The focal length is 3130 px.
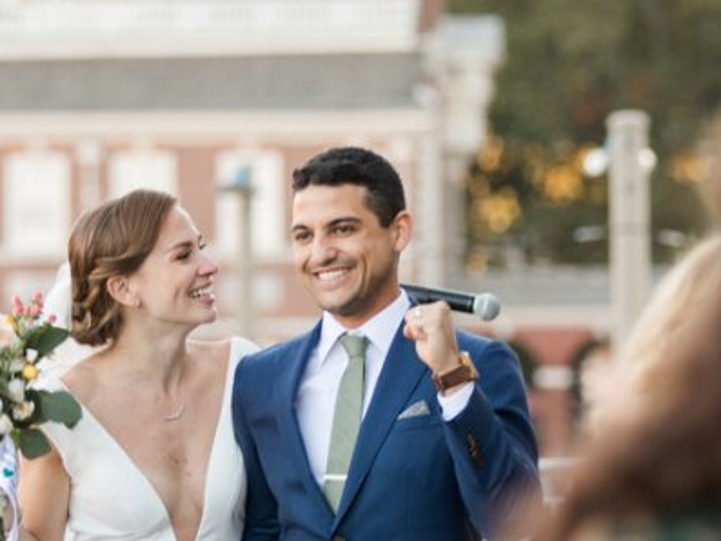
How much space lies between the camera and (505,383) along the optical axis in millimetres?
5912

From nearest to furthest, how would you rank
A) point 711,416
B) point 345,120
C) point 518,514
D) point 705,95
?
1. point 711,416
2. point 518,514
3. point 345,120
4. point 705,95

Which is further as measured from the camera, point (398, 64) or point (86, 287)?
point (398, 64)

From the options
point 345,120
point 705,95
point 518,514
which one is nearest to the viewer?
point 518,514

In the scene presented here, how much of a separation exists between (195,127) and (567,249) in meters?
11.0

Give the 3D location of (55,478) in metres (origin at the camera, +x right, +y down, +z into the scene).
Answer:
(-0.62, 0.42, 6.36)

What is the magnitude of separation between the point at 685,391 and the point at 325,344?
304cm

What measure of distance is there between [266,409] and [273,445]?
0.08m

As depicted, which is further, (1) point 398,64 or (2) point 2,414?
(1) point 398,64

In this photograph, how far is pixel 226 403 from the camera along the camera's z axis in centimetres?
634

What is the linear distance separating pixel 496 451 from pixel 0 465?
117cm

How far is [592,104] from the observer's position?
6077cm

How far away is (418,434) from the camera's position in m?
5.82

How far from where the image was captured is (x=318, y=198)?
6.01m

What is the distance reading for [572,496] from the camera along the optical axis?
3.03 meters

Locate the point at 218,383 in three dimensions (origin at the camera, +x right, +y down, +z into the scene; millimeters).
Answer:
(-288, 231, 6369)

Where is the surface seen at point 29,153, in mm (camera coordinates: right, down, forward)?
(-5271, -1873, 49868)

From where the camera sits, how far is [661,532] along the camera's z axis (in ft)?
9.68

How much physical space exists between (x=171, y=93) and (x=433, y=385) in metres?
44.4

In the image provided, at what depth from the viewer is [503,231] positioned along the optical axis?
59933 mm

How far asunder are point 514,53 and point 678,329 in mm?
56085

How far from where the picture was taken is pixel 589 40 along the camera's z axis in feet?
193
